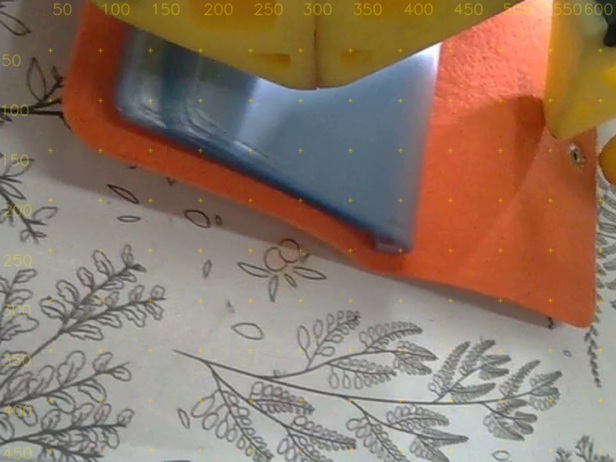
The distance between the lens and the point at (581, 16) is 127 mm.
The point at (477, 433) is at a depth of 138 mm.
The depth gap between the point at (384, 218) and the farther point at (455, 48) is 30 mm.
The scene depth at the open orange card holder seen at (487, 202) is 142 mm.
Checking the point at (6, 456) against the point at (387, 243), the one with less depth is the point at (6, 456).
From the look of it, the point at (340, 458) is 116 mm from the camera.
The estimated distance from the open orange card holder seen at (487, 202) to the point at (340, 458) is 71 mm.
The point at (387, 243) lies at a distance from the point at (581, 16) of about 66 mm.
